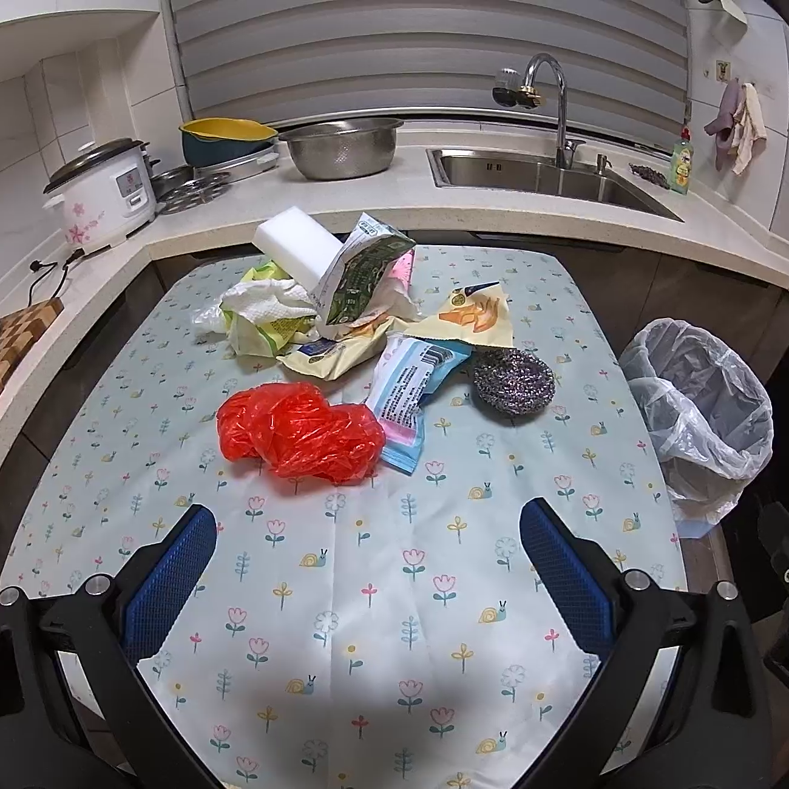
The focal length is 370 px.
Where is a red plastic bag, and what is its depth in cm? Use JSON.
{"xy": [287, 425], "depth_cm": 26.1}
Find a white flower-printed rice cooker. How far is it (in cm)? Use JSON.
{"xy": [102, 195], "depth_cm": 54.7}
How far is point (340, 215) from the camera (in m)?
0.557
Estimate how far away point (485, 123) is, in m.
0.851
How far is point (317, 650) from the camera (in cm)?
21.0
